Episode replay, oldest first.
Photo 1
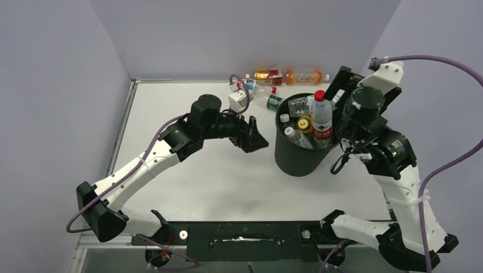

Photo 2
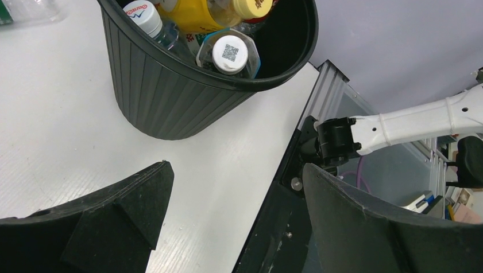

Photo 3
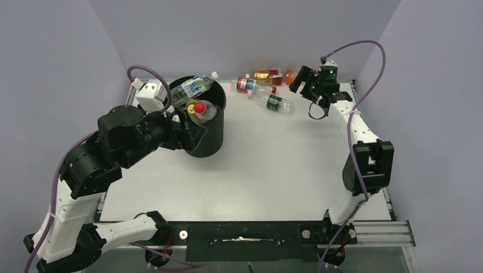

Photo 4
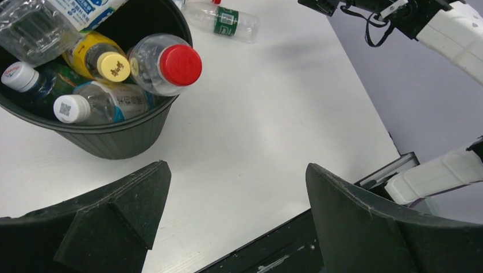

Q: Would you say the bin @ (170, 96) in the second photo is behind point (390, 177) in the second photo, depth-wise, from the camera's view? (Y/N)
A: N
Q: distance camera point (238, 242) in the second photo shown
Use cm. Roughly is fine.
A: 45 cm
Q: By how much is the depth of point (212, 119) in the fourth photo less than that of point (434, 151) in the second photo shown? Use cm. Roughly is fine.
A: 25 cm
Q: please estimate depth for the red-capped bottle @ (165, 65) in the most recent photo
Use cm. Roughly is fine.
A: 19 cm
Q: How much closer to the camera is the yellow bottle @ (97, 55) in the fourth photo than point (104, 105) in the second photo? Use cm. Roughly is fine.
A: 14 cm
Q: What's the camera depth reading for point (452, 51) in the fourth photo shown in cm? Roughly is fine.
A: 36 cm
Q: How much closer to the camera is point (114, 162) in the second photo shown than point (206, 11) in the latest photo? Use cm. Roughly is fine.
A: 25 cm
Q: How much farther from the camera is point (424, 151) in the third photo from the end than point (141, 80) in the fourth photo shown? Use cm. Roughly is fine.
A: 58 cm
